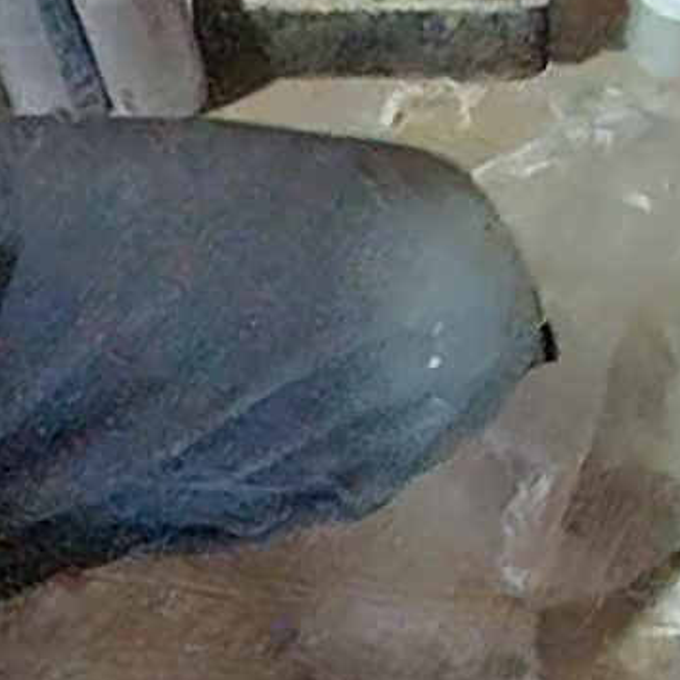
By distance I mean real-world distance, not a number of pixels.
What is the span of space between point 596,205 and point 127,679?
0.322 metres

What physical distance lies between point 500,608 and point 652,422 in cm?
14.5

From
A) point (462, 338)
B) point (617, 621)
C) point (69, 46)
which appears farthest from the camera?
point (69, 46)

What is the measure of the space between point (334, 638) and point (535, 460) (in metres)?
0.136

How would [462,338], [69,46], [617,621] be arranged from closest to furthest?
[462,338], [617,621], [69,46]

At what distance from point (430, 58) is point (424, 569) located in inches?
14.98

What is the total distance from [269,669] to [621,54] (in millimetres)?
469

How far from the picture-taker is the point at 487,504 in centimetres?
51.1

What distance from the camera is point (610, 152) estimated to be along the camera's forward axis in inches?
23.87

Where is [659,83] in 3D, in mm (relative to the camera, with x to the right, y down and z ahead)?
(213, -171, 779)

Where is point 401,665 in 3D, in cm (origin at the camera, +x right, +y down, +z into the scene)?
(2.8, 15.0, 55.1)

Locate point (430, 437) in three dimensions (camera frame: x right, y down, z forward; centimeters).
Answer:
(2.7, 3.0, 36.1)

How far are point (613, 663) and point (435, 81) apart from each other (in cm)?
41.0

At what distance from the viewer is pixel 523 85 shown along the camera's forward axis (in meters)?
0.783

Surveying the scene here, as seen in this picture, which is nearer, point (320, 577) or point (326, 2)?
point (320, 577)

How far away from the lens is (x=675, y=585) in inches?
21.90

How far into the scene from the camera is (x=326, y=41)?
2.578ft

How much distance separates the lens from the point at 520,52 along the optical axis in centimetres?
77.5

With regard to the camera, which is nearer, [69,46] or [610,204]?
[610,204]

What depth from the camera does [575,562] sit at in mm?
566

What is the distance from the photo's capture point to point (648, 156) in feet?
1.915

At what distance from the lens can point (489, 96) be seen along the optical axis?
792 mm
